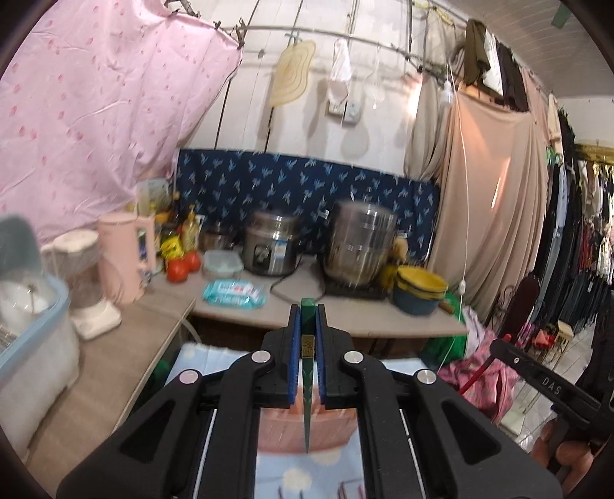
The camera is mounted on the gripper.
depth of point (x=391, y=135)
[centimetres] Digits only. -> 121.5
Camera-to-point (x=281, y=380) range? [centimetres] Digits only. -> 6.8
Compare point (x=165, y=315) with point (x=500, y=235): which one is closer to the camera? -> point (x=165, y=315)
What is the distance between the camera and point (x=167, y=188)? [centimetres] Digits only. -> 106.6
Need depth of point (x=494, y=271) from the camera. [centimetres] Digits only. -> 109.4
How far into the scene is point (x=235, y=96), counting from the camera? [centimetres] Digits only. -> 107.8
